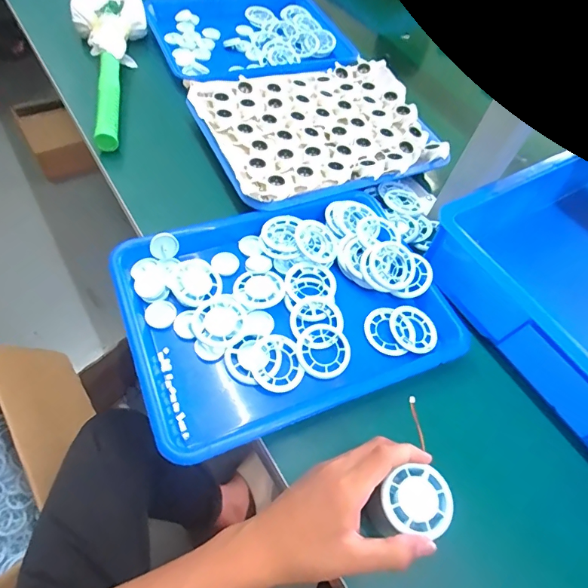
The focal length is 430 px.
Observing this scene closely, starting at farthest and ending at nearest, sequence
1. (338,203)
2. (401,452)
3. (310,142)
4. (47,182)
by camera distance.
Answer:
(47,182) > (310,142) > (338,203) > (401,452)

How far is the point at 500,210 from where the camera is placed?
54.0 cm

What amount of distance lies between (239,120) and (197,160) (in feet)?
0.31

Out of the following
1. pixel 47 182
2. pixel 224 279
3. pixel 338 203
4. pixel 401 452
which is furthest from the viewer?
pixel 47 182

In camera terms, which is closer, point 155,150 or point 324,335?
point 324,335

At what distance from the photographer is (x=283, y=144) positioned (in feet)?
1.92

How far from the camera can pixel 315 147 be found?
0.59 m

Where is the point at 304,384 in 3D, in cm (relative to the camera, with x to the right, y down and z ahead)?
(1.1, 9.1, 42.9)

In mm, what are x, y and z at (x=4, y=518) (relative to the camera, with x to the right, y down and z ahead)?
(-579, 448, 849)

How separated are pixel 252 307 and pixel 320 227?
14.0 centimetres

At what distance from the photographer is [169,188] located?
0.64 m

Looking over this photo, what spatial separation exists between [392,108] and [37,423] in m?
0.81

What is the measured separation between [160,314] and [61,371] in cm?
51.0

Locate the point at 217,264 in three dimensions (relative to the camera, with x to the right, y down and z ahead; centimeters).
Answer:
(-8.8, -3.4, 49.1)

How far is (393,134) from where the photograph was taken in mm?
633

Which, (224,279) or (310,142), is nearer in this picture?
(224,279)

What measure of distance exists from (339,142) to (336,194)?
3.93 inches

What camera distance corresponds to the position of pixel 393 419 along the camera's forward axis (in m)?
0.46

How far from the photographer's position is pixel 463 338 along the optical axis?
459 mm

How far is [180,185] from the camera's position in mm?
648

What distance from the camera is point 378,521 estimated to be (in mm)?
364

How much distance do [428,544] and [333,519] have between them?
0.07 m
